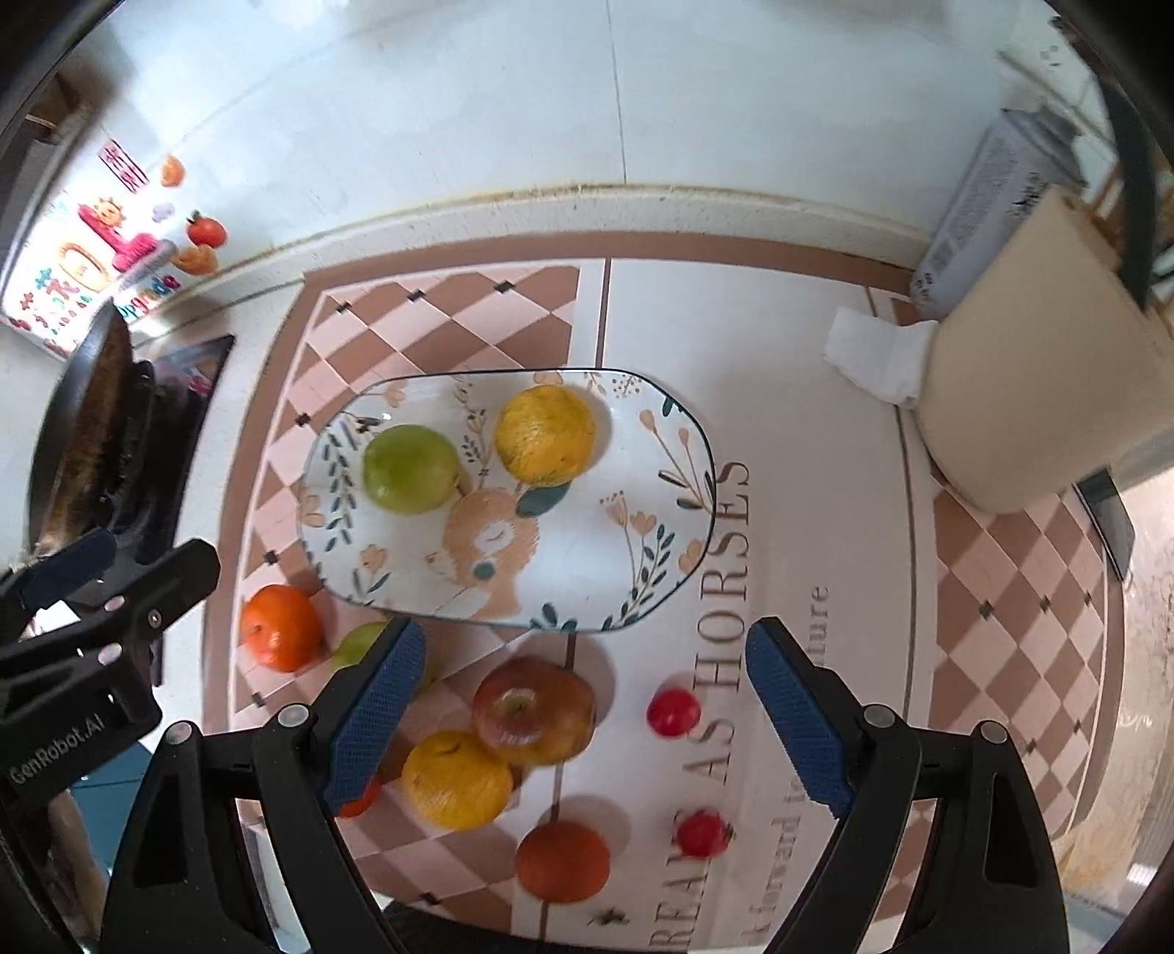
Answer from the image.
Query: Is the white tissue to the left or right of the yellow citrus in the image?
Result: right
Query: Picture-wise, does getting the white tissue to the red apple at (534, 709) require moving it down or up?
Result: down
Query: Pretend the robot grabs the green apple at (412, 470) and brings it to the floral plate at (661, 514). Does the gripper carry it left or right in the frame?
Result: right
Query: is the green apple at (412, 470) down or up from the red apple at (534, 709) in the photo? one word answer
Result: up
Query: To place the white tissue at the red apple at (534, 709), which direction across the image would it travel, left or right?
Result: left
